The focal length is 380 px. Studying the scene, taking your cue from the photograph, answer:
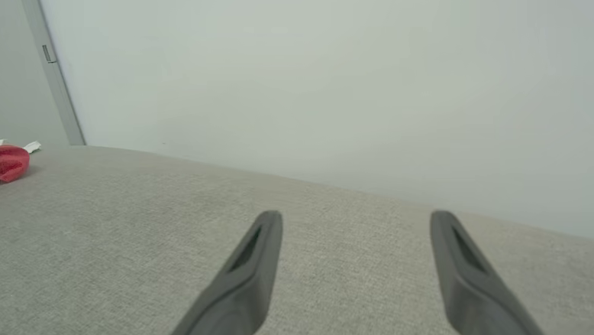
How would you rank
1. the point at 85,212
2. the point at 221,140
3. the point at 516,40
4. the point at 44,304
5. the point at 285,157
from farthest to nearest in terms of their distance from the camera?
the point at 221,140 → the point at 285,157 → the point at 516,40 → the point at 85,212 → the point at 44,304

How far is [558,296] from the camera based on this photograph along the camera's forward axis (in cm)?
19.7

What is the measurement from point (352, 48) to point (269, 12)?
5.61 inches

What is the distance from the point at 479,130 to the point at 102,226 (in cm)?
42.0

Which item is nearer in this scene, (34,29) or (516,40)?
(516,40)

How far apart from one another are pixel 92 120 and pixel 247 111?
1.529 ft

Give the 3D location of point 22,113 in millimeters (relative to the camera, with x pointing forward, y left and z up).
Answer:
(849, 567, 109)

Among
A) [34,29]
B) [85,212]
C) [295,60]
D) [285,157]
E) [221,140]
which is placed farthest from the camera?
[34,29]

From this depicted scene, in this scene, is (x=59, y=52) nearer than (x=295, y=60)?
No

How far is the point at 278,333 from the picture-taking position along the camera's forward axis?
0.190 meters

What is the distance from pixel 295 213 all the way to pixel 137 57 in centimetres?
58.9

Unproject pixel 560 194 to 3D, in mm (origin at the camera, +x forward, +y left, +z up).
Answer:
(415, -325, -32)

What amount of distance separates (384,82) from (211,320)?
1.549ft

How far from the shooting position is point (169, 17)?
684 mm

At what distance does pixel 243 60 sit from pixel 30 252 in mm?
424

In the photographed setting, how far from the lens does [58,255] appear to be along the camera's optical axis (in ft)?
0.912

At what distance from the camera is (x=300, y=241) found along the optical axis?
0.275 metres

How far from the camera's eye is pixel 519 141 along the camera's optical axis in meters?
0.428

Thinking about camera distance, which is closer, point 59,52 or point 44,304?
point 44,304

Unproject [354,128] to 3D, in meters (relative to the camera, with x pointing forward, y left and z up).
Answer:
(0.550, -0.085, 0.057)

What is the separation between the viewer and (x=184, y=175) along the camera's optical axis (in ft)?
1.418

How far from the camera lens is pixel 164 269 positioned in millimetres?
252

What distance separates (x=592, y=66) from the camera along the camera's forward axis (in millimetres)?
366
